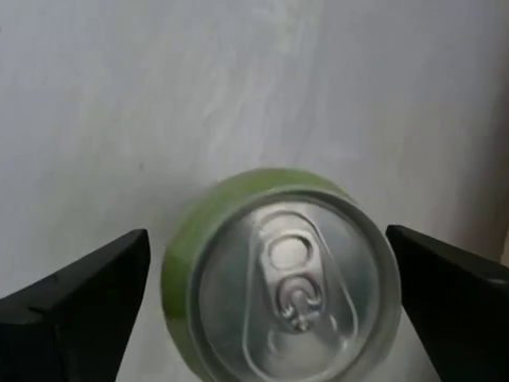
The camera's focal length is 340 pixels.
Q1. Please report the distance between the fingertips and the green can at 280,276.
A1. 28 mm

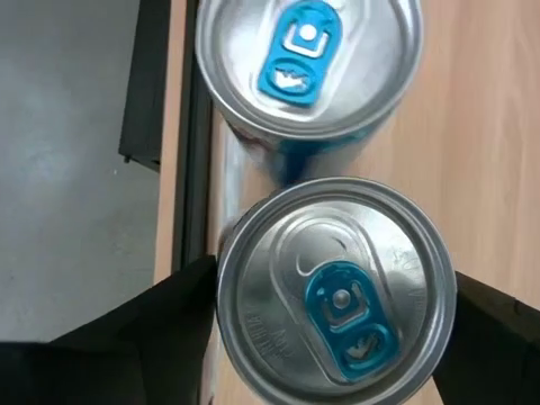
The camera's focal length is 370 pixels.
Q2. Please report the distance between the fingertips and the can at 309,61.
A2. 59 mm

